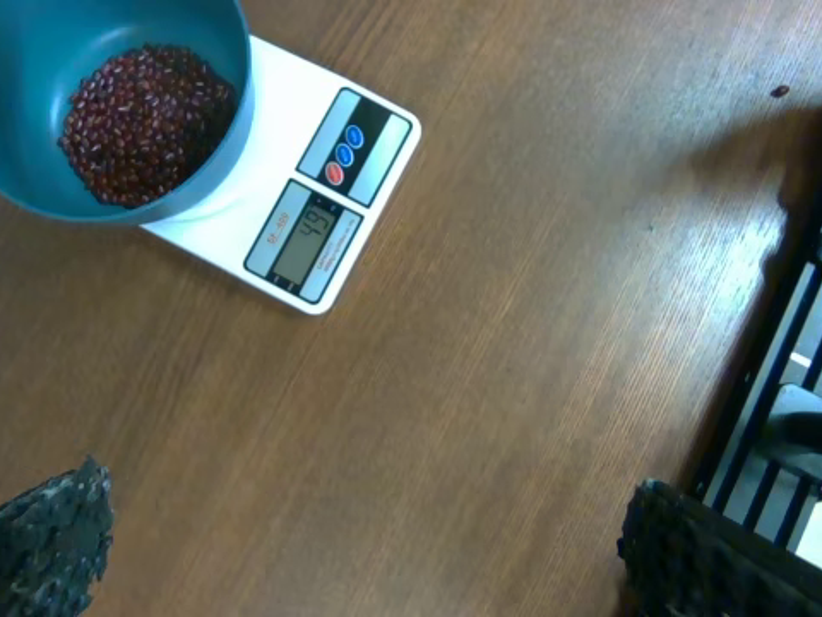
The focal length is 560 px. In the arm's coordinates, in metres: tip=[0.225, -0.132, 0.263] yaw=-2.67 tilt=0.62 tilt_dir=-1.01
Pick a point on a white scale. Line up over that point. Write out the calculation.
White scale: at (297, 203)
Spot straight below the gripper: (403, 427)
Offset right in the image ≈ -0.069 m
Offset up in the image ≈ 0.146 m
Image right, in the arm's axes = (cos(yaw), sin(yaw)) = (cos(-2.67), sin(-2.67)) = (-0.891, -0.454)
Image up, in the arm's axes = (-sin(yaw), cos(yaw)) = (0.454, -0.891)
Move = offset right × image right + offset up × image up = -0.069 × (-0.891, -0.454) + 0.146 × (0.454, -0.891) = (0.128, -0.099) m
Target = tip + move = (0.225, -0.132) + (0.128, -0.099) = (0.353, -0.231) m
Length of the move = √(0.128² + (-0.099)²) = 0.162 m
Lined up before moving (within 0.02 m)? 0.162 ≥ 0.02, so no
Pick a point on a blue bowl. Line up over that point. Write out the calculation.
Blue bowl: at (35, 45)
Spot straight below the gripper: (403, 427)
Offset right in the image ≈ -0.223 m
Offset up in the image ≈ 0.230 m
Image right, in the arm's axes = (cos(yaw), sin(yaw)) = (cos(-2.67), sin(-2.67)) = (-0.891, -0.454)
Image up, in the arm's axes = (-sin(yaw), cos(yaw)) = (0.454, -0.891)
Move = offset right × image right + offset up × image up = -0.223 × (-0.891, -0.454) + 0.230 × (0.454, -0.891) = (0.303, -0.104) m
Target = tip + move = (0.225, -0.132) + (0.303, -0.104) = (0.528, -0.236) m
Length of the move = √(0.303² + (-0.104)²) = 0.320 m
Lined up before moving (within 0.02 m)? 0.320 ≥ 0.02, so no
